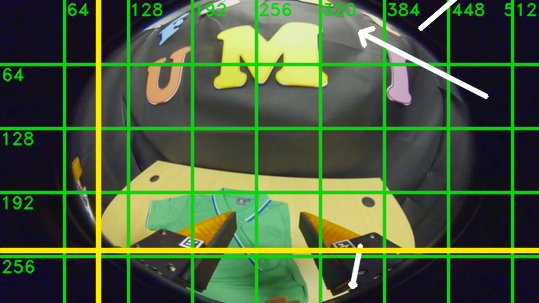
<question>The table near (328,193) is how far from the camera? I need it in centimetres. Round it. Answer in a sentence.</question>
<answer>The distance from the camera to the table near (328,193) is 40 centimeters.</answer>
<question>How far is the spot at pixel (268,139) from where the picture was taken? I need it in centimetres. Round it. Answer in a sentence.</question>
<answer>The camera is separated from the spot at pixel (268,139) by 42 centimeters.</answer>
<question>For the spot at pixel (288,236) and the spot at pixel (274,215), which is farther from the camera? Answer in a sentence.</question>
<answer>In this photo, of the spot at pixel (288,236) and the spot at pixel (274,215), the more distant one is the spot at pixel (274,215).</answer>
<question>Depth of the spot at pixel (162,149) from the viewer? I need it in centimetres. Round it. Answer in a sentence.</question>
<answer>The z-distance from the camera to the spot at pixel (162,149) is 51 centimeters.</answer>
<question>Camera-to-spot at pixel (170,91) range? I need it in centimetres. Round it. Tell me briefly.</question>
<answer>The depth of the spot at pixel (170,91) is 37 centimeters.</answer>
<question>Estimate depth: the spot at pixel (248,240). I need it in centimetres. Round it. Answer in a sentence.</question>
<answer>The camera sees the spot at pixel (248,240) at a depth of 25 centimeters.</answer>
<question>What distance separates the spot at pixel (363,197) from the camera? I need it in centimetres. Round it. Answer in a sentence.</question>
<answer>The spot at pixel (363,197) is at a depth of 36 centimeters.</answer>
